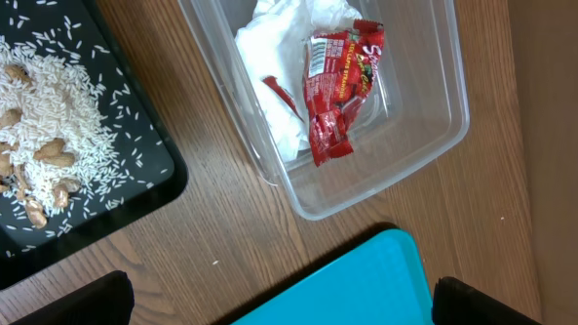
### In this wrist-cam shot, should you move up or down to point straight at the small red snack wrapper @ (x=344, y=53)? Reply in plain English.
In this camera frame, the fingers aim at the small red snack wrapper @ (x=344, y=53) once they move up.

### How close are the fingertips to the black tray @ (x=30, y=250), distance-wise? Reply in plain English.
The distance separating the black tray from the fingertips is 28.6 centimeters.

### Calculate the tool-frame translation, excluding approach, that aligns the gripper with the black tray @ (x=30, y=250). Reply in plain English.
The in-plane displacement from the gripper axis to the black tray @ (x=30, y=250) amounts to 22.2 centimeters to the left and 10.6 centimeters down.

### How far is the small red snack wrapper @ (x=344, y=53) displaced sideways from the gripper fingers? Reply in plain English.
The left-right offset of the small red snack wrapper @ (x=344, y=53) with respect to the end effector is 5.1 centimeters to the right.

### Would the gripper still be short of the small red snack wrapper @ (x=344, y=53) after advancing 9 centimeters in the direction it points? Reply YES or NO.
YES.

